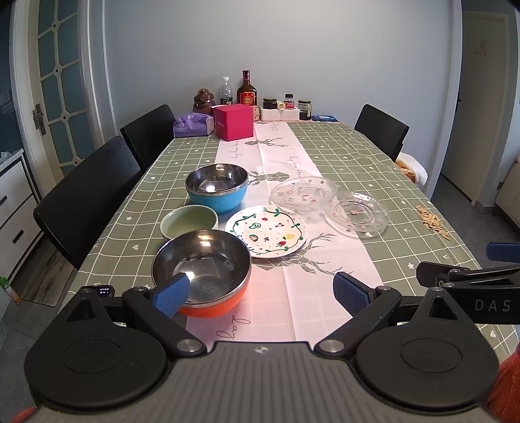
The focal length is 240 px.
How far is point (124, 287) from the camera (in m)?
0.33
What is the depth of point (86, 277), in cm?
33.4
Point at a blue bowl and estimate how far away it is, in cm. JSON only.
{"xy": [228, 191], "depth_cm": 43.0}
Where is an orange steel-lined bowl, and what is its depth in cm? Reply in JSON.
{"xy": [215, 260], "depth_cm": 32.4}
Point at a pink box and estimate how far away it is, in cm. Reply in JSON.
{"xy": [233, 119], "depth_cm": 81.6}
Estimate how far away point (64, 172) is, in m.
1.40
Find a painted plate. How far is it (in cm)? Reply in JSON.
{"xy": [271, 232], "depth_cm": 43.2}
